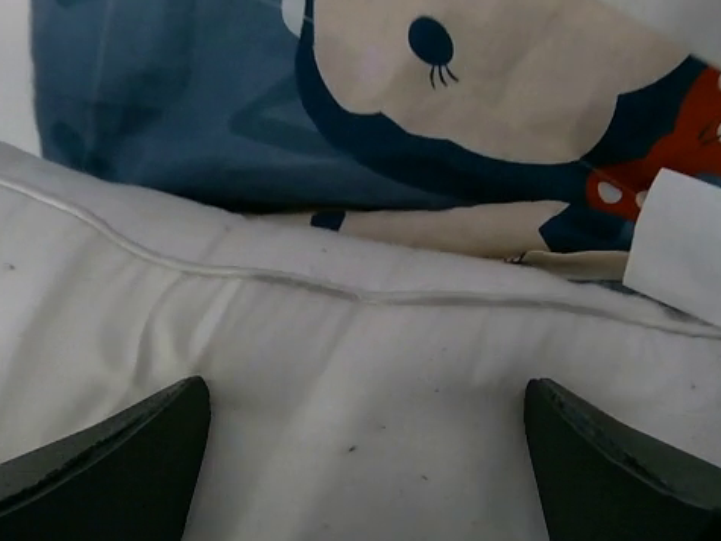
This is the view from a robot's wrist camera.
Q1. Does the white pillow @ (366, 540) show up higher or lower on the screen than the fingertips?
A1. lower

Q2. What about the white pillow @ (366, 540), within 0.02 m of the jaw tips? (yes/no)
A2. no

